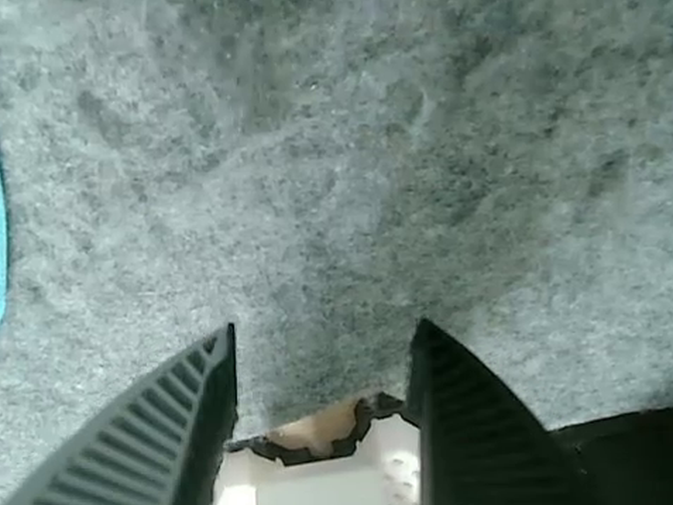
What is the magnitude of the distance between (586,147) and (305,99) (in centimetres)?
7.2

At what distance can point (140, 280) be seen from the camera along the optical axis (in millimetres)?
168

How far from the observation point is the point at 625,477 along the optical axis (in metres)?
0.250

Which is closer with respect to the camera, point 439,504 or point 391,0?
point 439,504

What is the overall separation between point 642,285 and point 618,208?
37 mm

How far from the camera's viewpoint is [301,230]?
0.166 meters

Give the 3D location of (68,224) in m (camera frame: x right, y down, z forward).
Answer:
(-0.066, -0.007, 0.153)

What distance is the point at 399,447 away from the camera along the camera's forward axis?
221mm

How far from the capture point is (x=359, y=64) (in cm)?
13.8

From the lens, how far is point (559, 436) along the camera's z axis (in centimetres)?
25.5

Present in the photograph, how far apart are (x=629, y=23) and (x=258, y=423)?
153 millimetres

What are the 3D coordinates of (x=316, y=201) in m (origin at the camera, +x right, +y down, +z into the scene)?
(-0.005, -0.013, 0.161)

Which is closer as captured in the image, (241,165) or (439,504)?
(439,504)

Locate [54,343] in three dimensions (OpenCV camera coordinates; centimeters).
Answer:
(-8.1, 2.6, 17.9)

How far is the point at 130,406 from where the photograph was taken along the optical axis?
100 mm

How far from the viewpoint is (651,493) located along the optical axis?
244mm

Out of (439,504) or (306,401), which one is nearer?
(439,504)

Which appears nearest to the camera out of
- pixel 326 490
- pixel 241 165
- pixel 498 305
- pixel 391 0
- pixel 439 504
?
pixel 439 504

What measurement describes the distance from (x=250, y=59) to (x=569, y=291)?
0.401 ft

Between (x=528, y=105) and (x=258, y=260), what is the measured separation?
7.7cm

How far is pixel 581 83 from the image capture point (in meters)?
0.150

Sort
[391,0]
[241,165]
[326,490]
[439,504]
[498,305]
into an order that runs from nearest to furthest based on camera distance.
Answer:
[439,504]
[391,0]
[241,165]
[498,305]
[326,490]

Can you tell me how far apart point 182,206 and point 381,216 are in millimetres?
51
